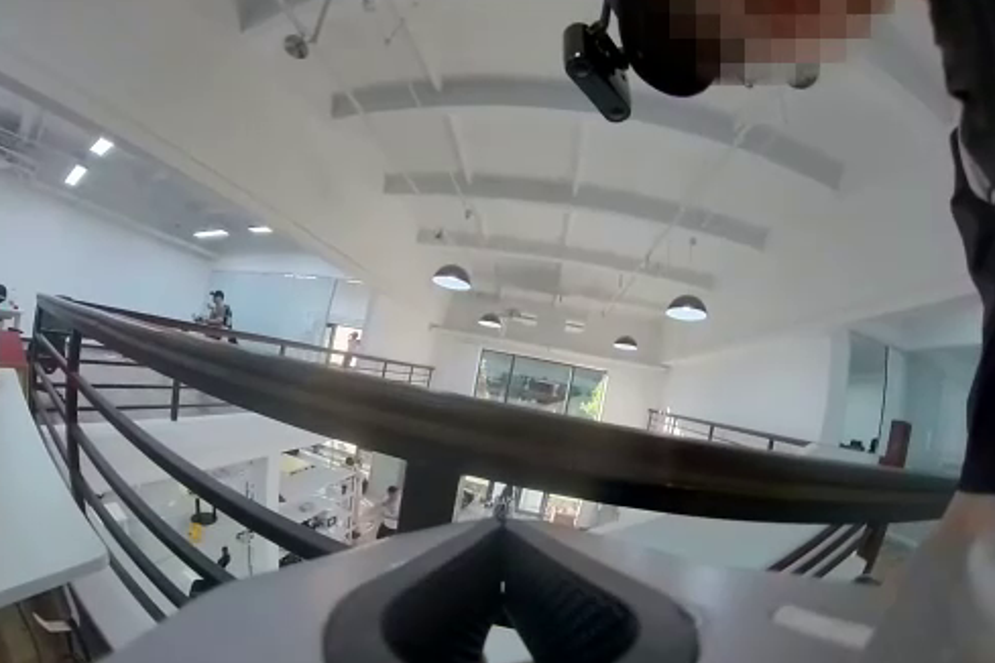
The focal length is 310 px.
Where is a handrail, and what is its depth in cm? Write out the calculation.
Location: (464, 434)
Endpoints: (481, 475), (496, 403)
Size in pixels = sqrt((496 - 481)^2 + (475 - 403)^2) = 74 px
Actual size ≈ 6.5 cm
Depth = focal length * actual size / size in pixels = 310 * 6.5 / 74 = 27.2 cm
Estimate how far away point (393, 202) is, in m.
4.25
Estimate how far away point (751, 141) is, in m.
1.86
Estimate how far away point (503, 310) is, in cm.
679.7
